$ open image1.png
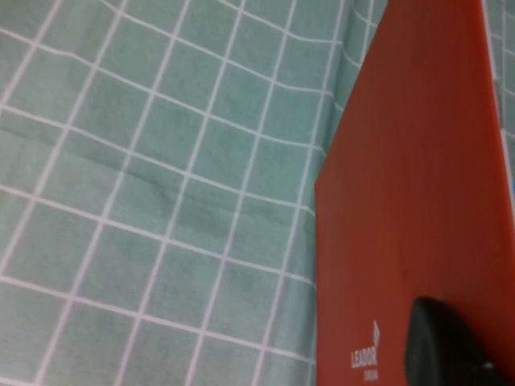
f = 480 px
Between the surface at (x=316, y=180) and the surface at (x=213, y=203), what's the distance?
about 8.5 cm
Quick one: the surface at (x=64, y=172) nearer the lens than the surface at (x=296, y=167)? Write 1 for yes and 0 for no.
1
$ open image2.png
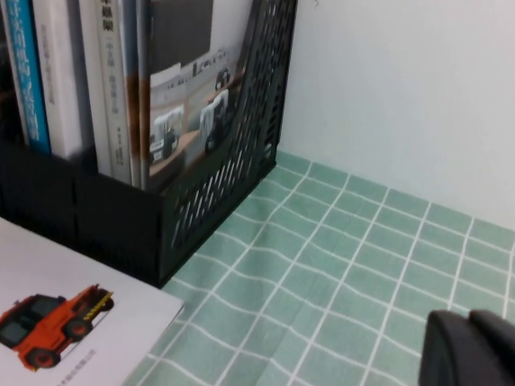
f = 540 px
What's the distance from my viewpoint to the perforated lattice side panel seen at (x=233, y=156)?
about 53.7 cm
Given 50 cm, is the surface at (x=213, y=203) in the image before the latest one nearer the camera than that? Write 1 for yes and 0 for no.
1
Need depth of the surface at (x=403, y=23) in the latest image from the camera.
about 56.1 cm
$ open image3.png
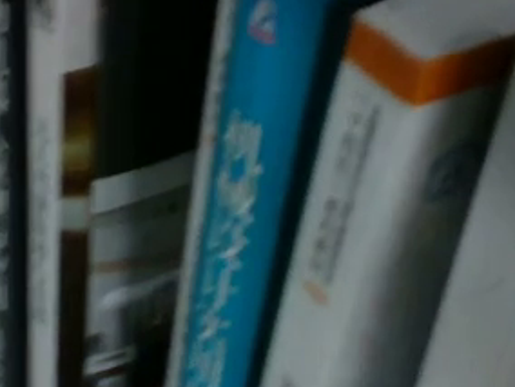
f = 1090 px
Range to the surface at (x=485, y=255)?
about 18.4 cm
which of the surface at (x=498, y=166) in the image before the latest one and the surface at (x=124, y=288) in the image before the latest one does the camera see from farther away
the surface at (x=498, y=166) in the image before the latest one
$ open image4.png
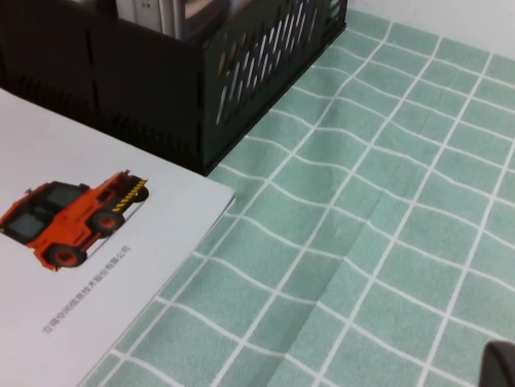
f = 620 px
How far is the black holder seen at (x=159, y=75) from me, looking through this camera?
about 39.2 cm
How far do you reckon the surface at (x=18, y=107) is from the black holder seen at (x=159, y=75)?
about 13.4 cm
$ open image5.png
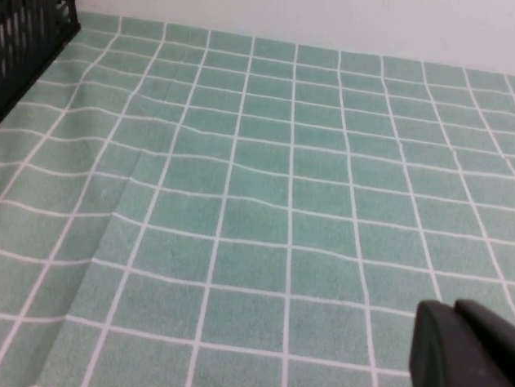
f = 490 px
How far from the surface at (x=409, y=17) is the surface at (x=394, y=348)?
about 39.7 cm
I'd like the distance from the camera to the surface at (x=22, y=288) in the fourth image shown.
about 35.3 cm
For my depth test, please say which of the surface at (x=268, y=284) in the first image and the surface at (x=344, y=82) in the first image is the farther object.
the surface at (x=344, y=82) in the first image
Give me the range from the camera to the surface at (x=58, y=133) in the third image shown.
about 25.6 cm
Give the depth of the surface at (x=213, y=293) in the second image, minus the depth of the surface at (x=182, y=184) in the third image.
19.6 cm
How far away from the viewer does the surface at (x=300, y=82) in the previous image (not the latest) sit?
about 53.5 cm
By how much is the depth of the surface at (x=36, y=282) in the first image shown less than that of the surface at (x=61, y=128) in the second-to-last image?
15.5 cm
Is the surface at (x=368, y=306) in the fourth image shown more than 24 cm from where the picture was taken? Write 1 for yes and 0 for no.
1
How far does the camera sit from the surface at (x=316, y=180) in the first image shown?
about 38.1 cm
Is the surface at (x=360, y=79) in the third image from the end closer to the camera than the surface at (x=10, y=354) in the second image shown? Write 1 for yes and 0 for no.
1
